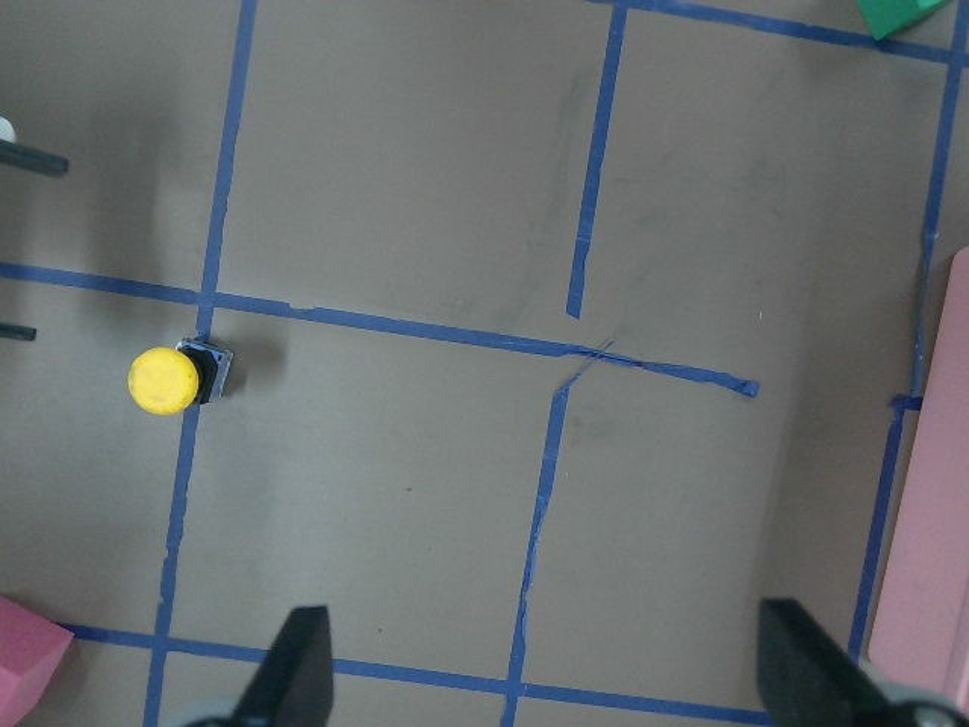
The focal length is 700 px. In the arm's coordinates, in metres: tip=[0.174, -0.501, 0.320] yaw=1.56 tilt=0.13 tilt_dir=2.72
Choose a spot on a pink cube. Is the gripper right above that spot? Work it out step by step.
Pink cube: pixel (35, 642)
Going straight down, the gripper lands at: (487, 456)
Gap right in the image ~ -0.292 m
Gap up in the image ~ -0.109 m
Image right, in the arm's axes = (cos(yaw), sin(yaw)) = (cos(1.56), sin(1.56)) = (0.011, 1.000)
Image up, in the arm's axes = (-sin(yaw), cos(yaw)) = (-1.000, 0.011)
Move = gap right * image right + gap up * image up = -0.292 * (0.011, 1.000) + (-0.109) * (-1.000, 0.011) = (0.106, -0.293) m
Target = tip + move = (0.174, -0.501) + (0.106, -0.293) = (0.280, -0.794) m
Distance to move = sqrt(0.106**2 + (-0.293)**2) = 0.312 m
Lined up (within 0.02 m)? 0.312 >= 0.02, so no
